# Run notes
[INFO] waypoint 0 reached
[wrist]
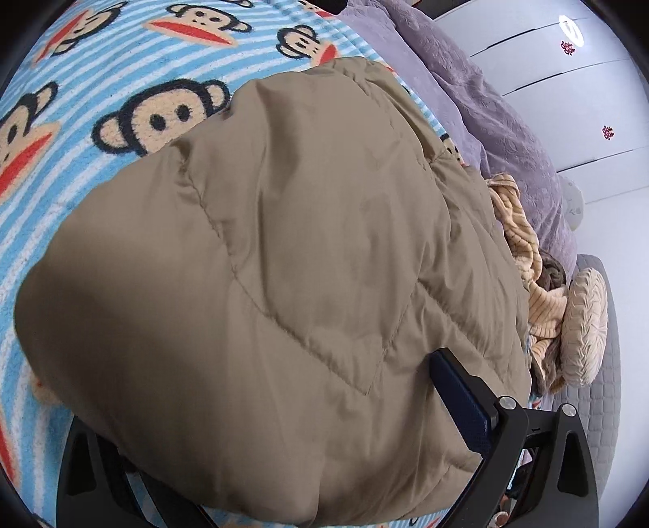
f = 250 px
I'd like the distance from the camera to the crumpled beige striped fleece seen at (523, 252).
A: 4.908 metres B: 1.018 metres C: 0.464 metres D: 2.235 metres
C
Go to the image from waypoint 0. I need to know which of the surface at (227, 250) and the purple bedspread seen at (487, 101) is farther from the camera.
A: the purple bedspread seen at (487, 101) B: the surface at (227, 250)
A
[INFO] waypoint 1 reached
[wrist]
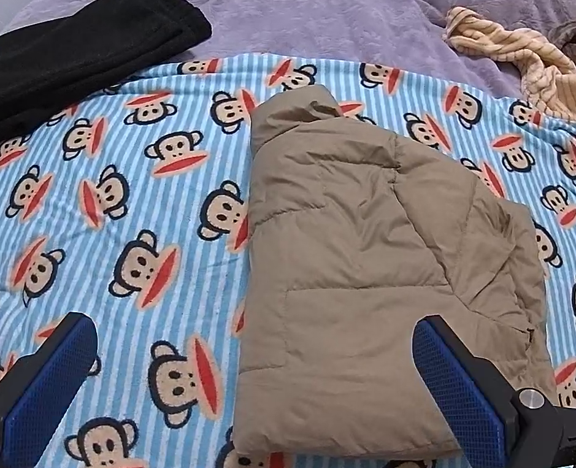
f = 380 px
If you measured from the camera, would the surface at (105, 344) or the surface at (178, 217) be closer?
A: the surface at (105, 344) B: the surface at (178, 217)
A
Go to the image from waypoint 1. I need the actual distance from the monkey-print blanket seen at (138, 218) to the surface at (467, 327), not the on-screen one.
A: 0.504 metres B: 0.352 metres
B
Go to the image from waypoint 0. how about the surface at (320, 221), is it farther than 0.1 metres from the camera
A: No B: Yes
A
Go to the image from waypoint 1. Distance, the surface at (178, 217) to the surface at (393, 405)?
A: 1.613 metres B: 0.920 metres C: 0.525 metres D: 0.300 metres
D
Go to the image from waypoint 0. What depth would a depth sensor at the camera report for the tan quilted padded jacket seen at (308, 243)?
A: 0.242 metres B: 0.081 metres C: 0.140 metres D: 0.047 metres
B
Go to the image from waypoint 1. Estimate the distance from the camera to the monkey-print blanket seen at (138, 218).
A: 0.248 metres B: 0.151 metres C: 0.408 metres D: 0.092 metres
C
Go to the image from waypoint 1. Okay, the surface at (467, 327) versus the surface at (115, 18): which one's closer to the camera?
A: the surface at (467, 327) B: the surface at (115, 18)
A
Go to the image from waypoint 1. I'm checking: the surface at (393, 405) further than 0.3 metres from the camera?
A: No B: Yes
A
